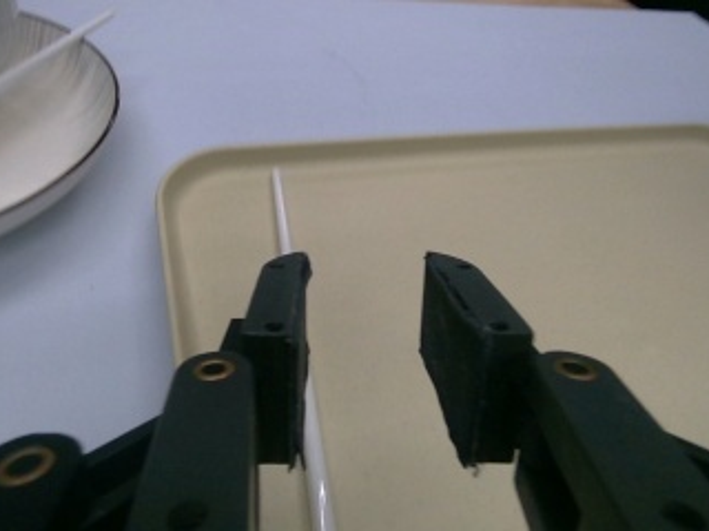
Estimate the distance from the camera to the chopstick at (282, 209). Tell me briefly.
Estimated at 21.8 cm.
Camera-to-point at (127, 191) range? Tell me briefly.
21.2 cm, roughly.
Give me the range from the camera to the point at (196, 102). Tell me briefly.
The point at (196, 102) sits about 26.6 cm away.
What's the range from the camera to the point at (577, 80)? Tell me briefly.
Roughly 38.0 cm.
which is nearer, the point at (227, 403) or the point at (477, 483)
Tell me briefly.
The point at (227, 403).
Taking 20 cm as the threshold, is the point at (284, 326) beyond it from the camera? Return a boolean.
false
